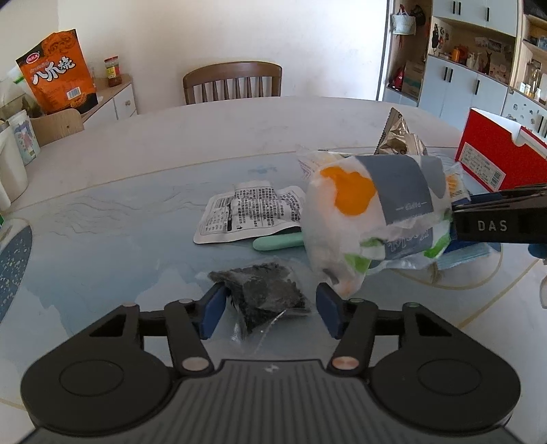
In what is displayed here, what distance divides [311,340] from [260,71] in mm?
1149

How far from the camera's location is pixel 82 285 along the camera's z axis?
0.17 metres

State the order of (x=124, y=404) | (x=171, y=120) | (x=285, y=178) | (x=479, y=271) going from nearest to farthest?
(x=124, y=404) < (x=479, y=271) < (x=285, y=178) < (x=171, y=120)

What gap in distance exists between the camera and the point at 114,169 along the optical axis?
12.22 inches

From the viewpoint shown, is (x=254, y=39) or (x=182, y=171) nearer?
(x=182, y=171)

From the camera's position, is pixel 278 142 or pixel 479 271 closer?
pixel 479 271

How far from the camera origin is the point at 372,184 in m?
0.13

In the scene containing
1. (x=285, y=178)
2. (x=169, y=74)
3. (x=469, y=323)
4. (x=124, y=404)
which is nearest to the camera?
(x=124, y=404)

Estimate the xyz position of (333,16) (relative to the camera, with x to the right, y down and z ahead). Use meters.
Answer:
(0.313, -1.065, 0.931)

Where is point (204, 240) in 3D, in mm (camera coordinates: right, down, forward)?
(-57, 12, 214)

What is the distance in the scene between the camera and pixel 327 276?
0.478 ft

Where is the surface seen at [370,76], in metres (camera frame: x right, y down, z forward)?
(0.860, -1.303, 1.811)

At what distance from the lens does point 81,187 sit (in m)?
0.28

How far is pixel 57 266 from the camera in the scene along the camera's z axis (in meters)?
0.18

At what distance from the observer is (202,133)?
1.264 feet

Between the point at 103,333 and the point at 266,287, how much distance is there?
0.09 meters

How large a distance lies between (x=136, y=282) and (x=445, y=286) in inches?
10.09

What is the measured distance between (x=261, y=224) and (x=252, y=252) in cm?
3.0

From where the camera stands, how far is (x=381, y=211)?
12.7cm

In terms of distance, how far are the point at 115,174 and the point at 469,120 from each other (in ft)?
1.83

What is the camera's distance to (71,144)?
401 mm

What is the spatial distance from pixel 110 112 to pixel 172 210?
2.660 feet

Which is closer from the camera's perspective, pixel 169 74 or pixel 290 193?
pixel 290 193
